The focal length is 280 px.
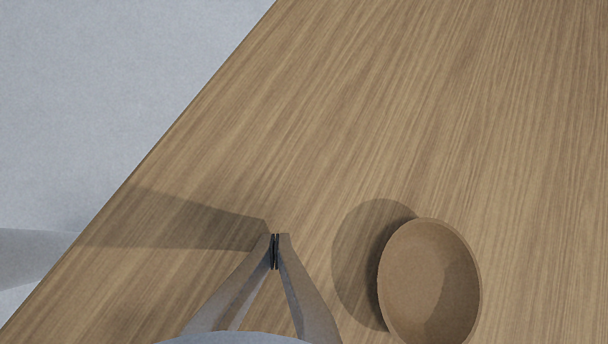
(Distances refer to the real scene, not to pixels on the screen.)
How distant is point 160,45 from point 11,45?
0.388 meters

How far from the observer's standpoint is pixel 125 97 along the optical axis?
2.922 ft

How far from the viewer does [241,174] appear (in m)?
0.165

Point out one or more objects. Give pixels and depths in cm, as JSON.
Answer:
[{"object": "bowl", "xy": [429, 284], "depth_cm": 19.1}]

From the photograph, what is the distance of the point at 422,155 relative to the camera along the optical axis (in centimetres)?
21.9

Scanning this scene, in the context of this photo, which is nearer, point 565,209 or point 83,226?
point 565,209

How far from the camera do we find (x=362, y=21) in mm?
227

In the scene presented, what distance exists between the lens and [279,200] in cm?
17.0

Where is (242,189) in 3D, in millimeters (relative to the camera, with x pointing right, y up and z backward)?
(-36, -10, -163)

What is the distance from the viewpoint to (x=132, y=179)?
144 mm

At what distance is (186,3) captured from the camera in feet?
3.393

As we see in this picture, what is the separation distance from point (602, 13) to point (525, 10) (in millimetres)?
190

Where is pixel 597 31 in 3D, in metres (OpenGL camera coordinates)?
(0.398, 0.190, -0.381)

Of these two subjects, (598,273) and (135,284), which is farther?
(598,273)

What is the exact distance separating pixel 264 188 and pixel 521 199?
0.761ft

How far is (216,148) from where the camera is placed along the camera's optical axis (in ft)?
0.535

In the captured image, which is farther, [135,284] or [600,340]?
[600,340]

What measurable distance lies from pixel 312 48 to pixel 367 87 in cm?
5.0
